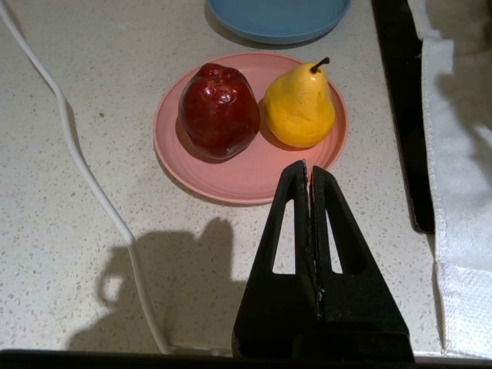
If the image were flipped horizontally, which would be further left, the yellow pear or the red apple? the yellow pear
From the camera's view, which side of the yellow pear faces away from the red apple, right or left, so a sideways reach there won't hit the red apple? right
